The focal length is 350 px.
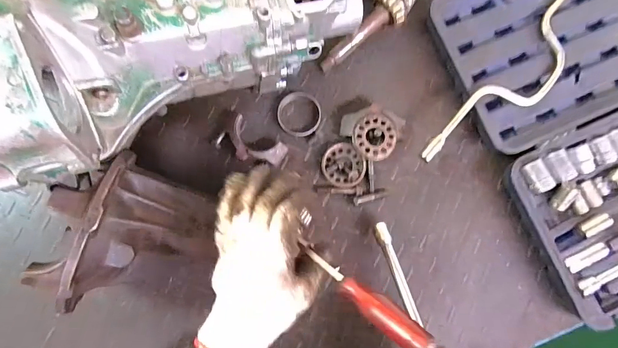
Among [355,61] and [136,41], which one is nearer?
[136,41]

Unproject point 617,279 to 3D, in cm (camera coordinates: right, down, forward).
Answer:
(46.0, 15.7, 51.6)

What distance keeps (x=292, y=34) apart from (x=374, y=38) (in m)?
0.205

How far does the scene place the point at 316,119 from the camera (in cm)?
55.2

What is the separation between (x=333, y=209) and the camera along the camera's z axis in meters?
0.540

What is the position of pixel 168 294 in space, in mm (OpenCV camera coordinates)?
(-207, 177, 508)

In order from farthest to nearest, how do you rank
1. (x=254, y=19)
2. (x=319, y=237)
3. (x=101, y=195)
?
(x=319, y=237)
(x=254, y=19)
(x=101, y=195)

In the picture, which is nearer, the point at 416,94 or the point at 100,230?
the point at 100,230

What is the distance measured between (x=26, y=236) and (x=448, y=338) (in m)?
0.635

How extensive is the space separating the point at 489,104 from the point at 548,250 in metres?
0.238

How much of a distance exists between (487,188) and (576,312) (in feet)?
0.710

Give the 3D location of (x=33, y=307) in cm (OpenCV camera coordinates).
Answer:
(-38.4, 18.6, 48.2)

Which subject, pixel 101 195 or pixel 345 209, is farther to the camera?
pixel 345 209

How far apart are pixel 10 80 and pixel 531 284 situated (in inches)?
27.06

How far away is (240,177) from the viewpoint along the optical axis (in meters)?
0.379

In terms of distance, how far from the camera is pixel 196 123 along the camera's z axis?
0.545 metres

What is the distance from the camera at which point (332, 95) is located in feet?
1.830

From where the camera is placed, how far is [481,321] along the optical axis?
0.534m

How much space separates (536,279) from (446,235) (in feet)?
0.504

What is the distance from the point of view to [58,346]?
1.605 feet

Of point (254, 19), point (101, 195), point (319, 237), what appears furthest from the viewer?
point (319, 237)

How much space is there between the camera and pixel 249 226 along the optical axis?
0.341 meters

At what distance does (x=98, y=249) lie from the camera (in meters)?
0.363
